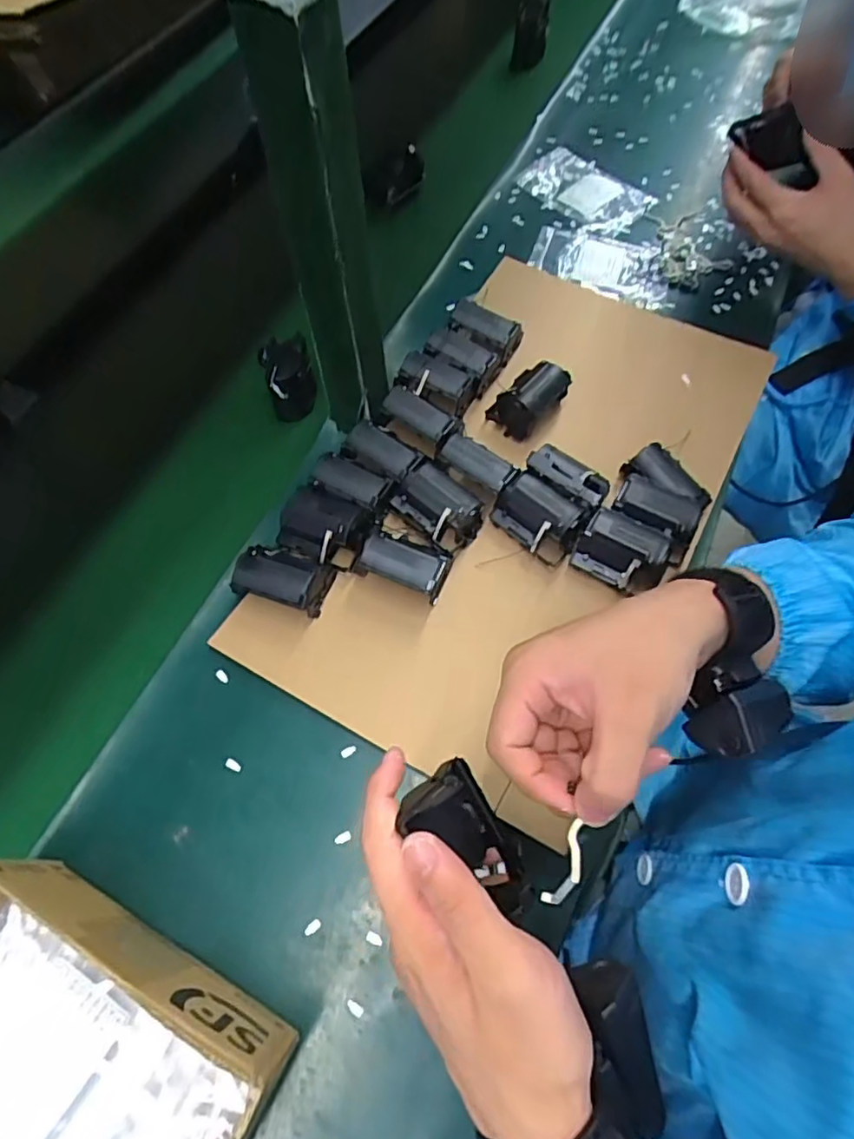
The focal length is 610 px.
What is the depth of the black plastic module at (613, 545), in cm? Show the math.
Opposite edges: (580, 533), (664, 574)
Actual span ≈ 7.5 cm
Span in the image = √((664 − 580)² + (574 − 533)²) = 93 px
Depth = focal length × actual span ÷ span in the image = 610 × 7.5 ÷ 93 = 49.2 cm
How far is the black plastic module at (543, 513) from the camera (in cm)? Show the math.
Opposite edges: (500, 491), (574, 543)
Actual span ≈ 7.5 cm
Span in the image = √((574 − 500)² + (543 − 491)²) = 90 px
Depth = focal length × actual span ÷ span in the image = 610 × 7.5 ÷ 90 = 50.8 cm
